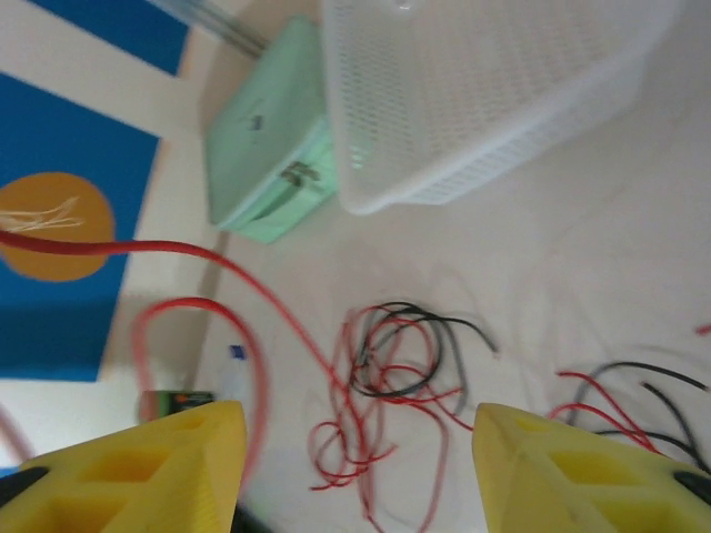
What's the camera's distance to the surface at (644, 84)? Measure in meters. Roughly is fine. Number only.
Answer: 0.33
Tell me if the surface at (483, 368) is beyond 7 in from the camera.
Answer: Yes.
